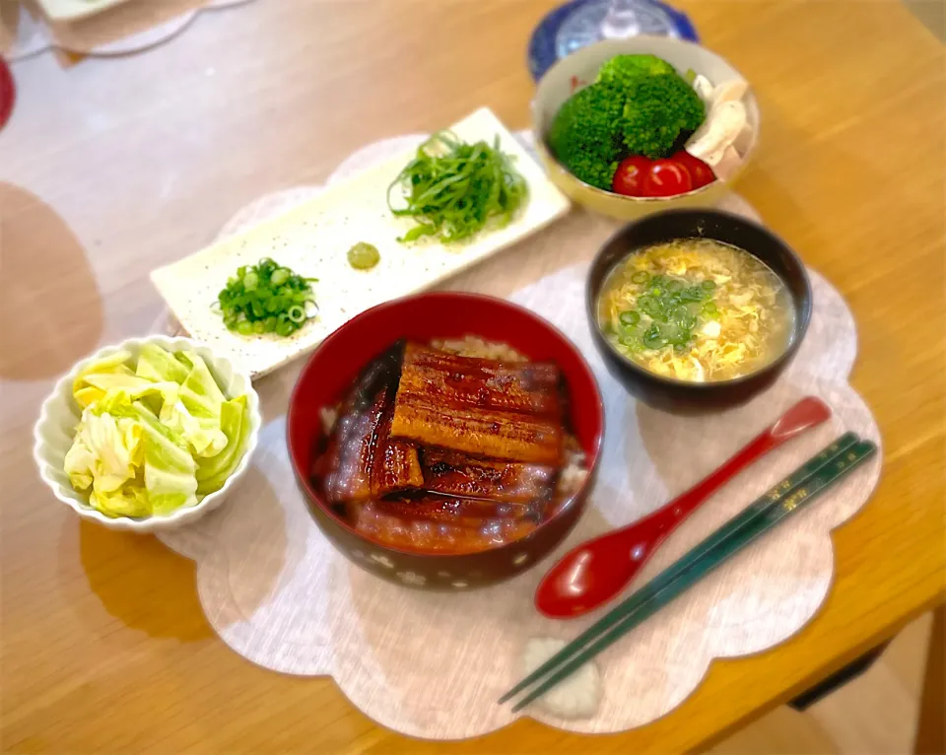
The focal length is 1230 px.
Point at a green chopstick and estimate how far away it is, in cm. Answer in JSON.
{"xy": [701, 560], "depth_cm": 59.9}
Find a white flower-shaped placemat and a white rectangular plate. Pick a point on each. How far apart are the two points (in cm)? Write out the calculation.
White flower-shaped placemat: at (496, 624), depth ≈ 59.1 cm
White rectangular plate: at (328, 247), depth ≈ 69.9 cm
Difference in the image plane ≈ 21.3 cm
Depth difference = 69.9 - 59.1 = 10.8 cm
Straight-line distance = √(difference in the image plane² + depth difference²) = √(21.3² + 10.8²) = 23.9 cm
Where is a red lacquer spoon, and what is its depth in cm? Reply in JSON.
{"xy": [647, 532], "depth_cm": 60.2}
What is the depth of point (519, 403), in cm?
59.5
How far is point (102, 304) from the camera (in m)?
0.69
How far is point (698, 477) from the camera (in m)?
0.62
